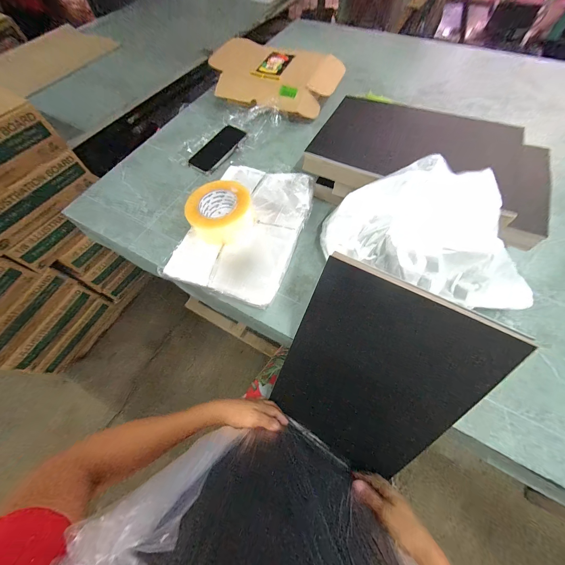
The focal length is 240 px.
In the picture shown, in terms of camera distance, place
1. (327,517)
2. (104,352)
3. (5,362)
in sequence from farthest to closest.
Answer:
(104,352) > (5,362) > (327,517)

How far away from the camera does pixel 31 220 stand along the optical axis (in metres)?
0.875

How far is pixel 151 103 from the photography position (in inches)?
45.38

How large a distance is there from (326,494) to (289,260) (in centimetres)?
37.3

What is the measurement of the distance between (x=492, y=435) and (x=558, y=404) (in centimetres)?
11.3

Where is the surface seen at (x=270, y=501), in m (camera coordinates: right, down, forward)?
(-0.013, 0.253, 0.279)

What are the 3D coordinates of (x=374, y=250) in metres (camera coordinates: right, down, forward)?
(0.162, -0.056, 0.422)

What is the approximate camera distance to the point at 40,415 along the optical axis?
3.910 feet

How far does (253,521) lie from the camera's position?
24.2 centimetres

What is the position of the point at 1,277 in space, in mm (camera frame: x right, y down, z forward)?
(-1031, -20, 883)

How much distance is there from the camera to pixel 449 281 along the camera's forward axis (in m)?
0.399

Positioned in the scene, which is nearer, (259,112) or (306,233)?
(306,233)

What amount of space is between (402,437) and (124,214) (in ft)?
2.435

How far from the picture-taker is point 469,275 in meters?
0.381

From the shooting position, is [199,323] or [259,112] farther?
[199,323]

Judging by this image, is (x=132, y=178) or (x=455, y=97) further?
(x=455, y=97)

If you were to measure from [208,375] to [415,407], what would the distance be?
1.138 m

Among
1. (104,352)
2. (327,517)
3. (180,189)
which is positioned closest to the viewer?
(327,517)

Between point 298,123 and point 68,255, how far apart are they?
3.509 feet

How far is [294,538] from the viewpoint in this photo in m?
0.249

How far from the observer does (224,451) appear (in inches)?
12.33

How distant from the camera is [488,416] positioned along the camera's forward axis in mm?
357

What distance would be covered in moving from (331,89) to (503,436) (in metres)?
0.861
